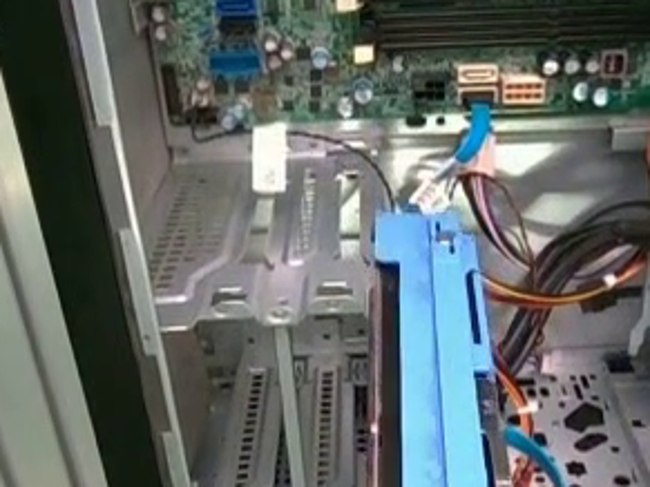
(1) Which of the surface at (407, 79) or the surface at (83, 240) is the shorter distance from the camera?
Solution: It's the surface at (83, 240).
(2) Need the farther of the surface at (208, 485) and the surface at (197, 260) from the camera.
Solution: The surface at (208, 485) is further.
(3) Tell me which of the surface at (552, 398) and the surface at (202, 240) sits nearer to the lens.
Solution: the surface at (202, 240)
(4) Camera-to-surface at (121, 244) range, in millimetres?
Solution: Maybe 268 millimeters.
(5) Now find how far the surface at (407, 79) is from the surface at (197, 260). Report lengths in millimetres.
Solution: They're about 129 millimeters apart.
